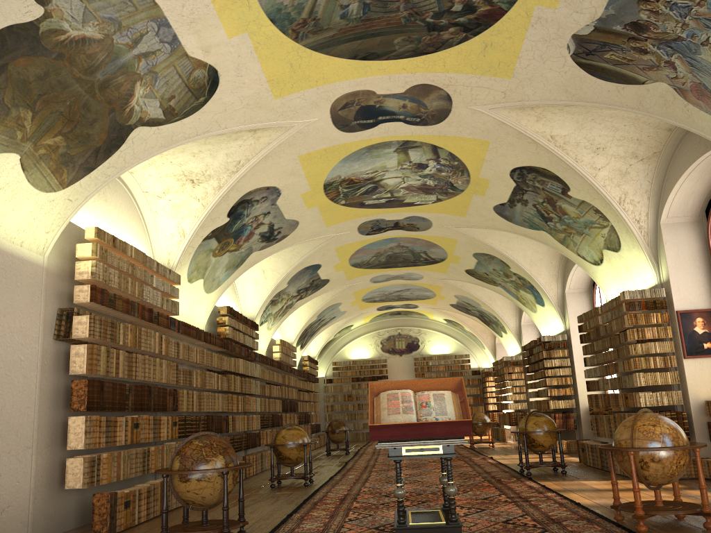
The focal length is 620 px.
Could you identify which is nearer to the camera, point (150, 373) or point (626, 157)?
point (150, 373)

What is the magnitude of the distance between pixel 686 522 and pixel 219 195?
10.4m

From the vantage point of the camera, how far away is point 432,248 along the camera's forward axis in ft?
74.0

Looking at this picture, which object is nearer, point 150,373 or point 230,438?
point 150,373

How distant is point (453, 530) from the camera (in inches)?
292

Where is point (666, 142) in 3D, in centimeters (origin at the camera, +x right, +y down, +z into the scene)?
(618, -271, 1225)

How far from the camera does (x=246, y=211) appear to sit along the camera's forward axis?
589 inches

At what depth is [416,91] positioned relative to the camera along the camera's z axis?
11.7 metres

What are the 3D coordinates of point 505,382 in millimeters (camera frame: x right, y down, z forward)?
(6869, 4752, 28130)

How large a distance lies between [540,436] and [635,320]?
3368 mm

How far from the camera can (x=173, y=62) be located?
906cm

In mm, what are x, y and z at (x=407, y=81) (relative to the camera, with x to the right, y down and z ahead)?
(964, -3630, 11323)

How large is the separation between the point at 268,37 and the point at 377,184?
23.7 feet

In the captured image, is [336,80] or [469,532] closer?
[469,532]

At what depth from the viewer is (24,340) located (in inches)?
347

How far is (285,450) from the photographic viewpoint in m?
14.3

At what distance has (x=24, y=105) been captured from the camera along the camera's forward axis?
7822mm

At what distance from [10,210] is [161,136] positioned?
2828 millimetres

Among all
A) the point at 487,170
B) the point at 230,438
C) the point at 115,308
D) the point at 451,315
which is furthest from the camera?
the point at 451,315

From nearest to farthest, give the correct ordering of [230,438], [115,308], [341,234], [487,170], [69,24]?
[69,24]
[115,308]
[487,170]
[230,438]
[341,234]

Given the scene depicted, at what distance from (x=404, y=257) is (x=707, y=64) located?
1603 cm

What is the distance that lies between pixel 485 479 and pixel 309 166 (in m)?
8.05

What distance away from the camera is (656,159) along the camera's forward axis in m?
12.7
